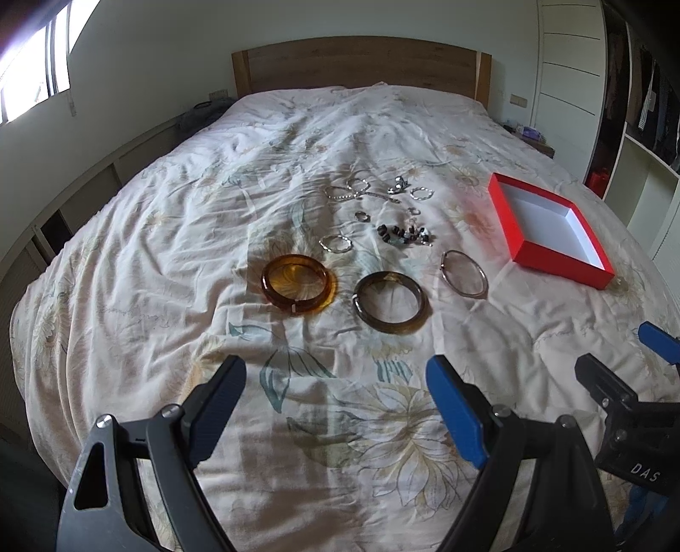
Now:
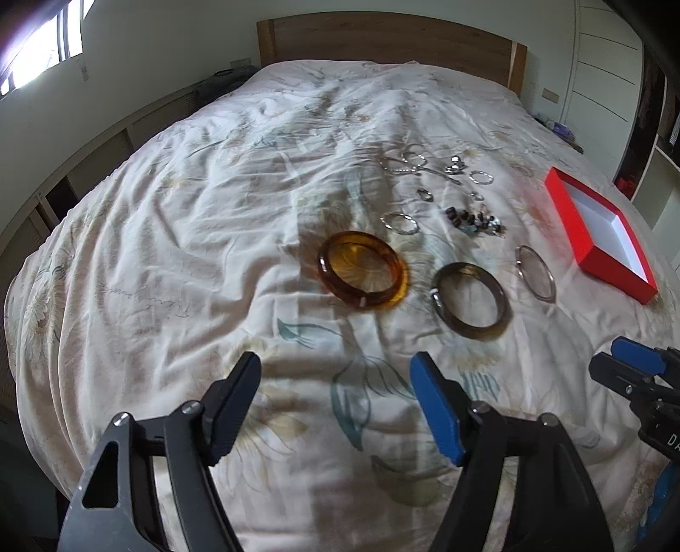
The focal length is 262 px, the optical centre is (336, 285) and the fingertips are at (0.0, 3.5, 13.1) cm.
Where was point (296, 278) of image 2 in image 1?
[243, 293]
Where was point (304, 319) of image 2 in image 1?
[247, 322]
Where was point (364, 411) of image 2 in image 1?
[284, 385]
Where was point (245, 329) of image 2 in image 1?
[207, 332]
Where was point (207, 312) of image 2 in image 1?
[182, 322]
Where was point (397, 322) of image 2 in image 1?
[321, 322]
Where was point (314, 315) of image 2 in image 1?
[255, 319]
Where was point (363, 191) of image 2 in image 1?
[305, 219]
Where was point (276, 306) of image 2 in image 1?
[228, 314]
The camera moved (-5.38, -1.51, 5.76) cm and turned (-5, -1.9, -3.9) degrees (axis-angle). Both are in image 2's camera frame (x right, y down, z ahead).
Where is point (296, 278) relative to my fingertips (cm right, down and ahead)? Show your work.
In image 1: (243, 293)
Lens distortion: too large to triangulate
Estimated depth ≈ 19.2 cm
Right of the camera = (x - centre x) * depth / focal length = (296 - 336) * 19.2 / 262 = -2.9 cm
Down from the camera = (y - centre y) * depth / focal length = (278 - 285) * 19.2 / 262 = -0.5 cm
Offset = (right, down, depth) - fingertips = (-2.9, -0.5, 19.2) - (0.0, 3.5, 13.1) = (-2.9, -4.0, 6.1) cm
Between the fingers? no
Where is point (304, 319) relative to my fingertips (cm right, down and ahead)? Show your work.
In image 1: (247, 322)
Lens distortion: too large to triangulate
Estimated depth ≈ 17.4 cm
Right of the camera = (x - centre x) * depth / focal length = (304 - 336) * 17.4 / 262 = -2.1 cm
Down from the camera = (y - centre y) * depth / focal length = (319 - 285) * 17.4 / 262 = 2.3 cm
Offset = (right, down, depth) - fingertips = (-2.1, 2.3, 17.4) - (0.0, 3.5, 13.1) = (-2.1, -1.2, 4.3) cm
Between the fingers? no
